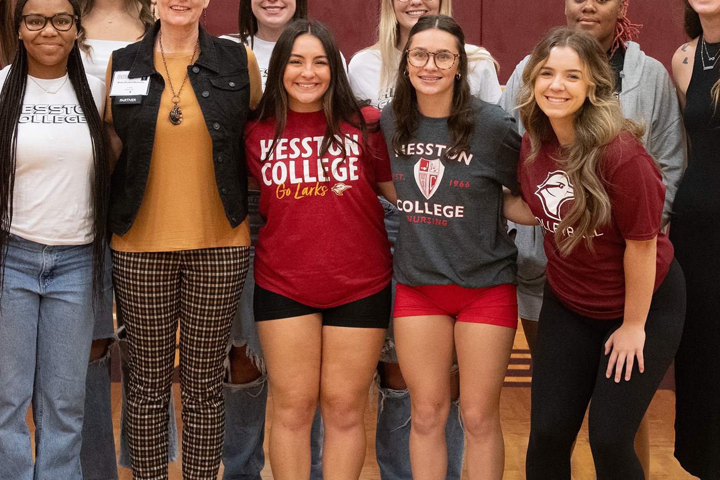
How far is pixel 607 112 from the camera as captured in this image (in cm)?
262

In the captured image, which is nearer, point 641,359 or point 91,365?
point 641,359

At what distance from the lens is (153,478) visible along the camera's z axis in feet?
9.46

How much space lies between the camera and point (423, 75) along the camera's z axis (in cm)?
274

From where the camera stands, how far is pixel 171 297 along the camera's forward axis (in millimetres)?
2788

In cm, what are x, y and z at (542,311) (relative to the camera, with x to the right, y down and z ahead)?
(46, 18, 283)

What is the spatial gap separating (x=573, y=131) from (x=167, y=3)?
1.05 m

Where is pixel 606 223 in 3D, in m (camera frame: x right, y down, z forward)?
(0.58, -0.04, 2.61)

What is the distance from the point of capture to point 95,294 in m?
2.86

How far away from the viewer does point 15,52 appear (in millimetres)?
2875

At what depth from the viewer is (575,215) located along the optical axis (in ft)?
8.50

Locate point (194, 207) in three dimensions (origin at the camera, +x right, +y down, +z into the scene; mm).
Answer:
(-419, -83, 2722)

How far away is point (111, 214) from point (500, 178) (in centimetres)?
100

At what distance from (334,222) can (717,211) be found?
96 centimetres

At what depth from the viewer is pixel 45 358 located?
2.78 m

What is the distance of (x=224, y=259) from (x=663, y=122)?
1.20 m

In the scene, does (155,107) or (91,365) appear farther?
(91,365)

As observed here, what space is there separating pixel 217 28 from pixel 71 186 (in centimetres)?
438

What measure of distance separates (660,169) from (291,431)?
1185 mm

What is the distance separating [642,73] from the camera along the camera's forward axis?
292 centimetres
